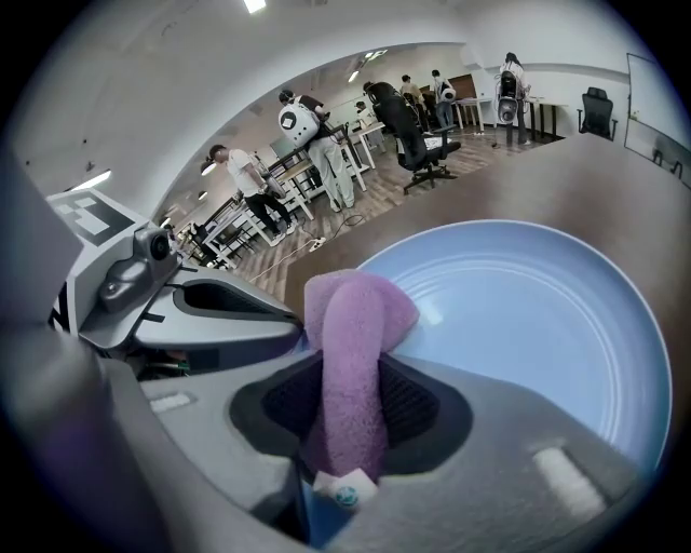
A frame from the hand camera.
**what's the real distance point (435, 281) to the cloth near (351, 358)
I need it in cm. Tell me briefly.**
Roughly 9.7 centimetres in a straight line.

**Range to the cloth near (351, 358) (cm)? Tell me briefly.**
Maybe 8.3 centimetres.

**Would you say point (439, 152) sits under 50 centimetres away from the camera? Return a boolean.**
false

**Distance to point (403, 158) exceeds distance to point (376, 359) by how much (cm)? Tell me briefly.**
My estimate is 132.0 centimetres.

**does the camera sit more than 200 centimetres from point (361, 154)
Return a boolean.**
true

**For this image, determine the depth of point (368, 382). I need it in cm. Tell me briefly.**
The camera is 7.8 centimetres from point (368, 382).

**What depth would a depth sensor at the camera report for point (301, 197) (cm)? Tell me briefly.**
Depth: 309.0 centimetres.

